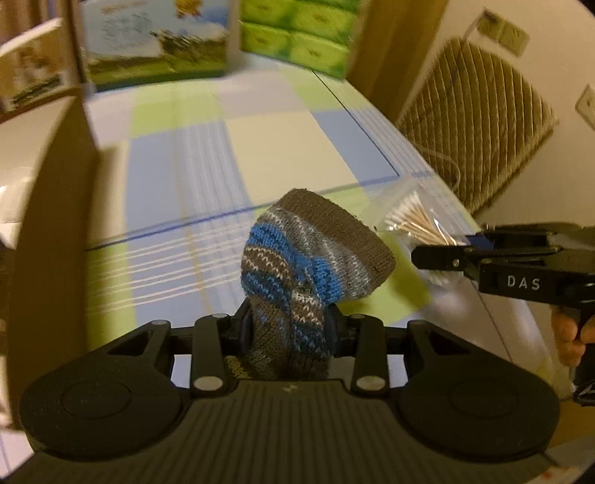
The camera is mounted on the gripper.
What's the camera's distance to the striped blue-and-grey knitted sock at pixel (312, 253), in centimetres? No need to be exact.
15 cm
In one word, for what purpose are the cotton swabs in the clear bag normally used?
Cleaning
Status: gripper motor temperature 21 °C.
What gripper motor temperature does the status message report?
The reported gripper motor temperature is 21 °C.
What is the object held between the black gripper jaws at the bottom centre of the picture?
It is a striped knitted sock.
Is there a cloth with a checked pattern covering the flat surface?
Yes, there is.
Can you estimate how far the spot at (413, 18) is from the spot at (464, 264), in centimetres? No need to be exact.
86 cm
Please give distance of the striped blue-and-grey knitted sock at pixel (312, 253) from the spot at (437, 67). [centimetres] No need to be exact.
88 cm
